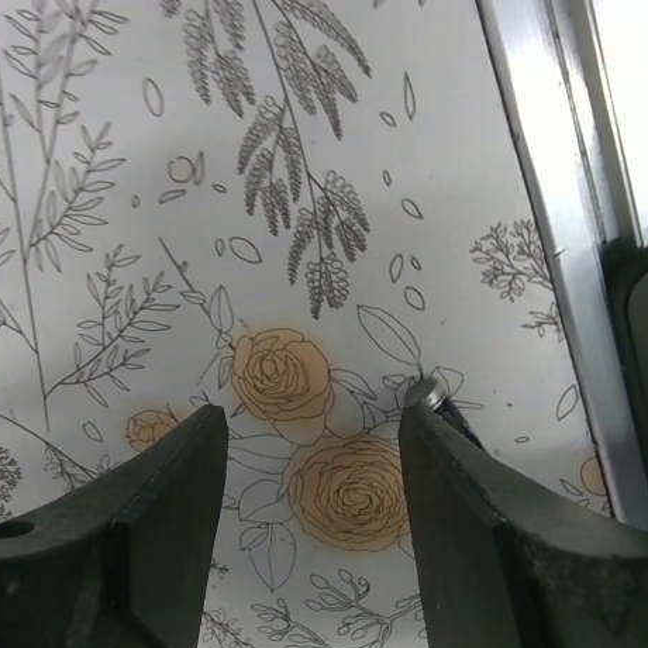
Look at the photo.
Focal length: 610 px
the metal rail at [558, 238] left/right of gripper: right
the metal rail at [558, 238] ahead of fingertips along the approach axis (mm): 26
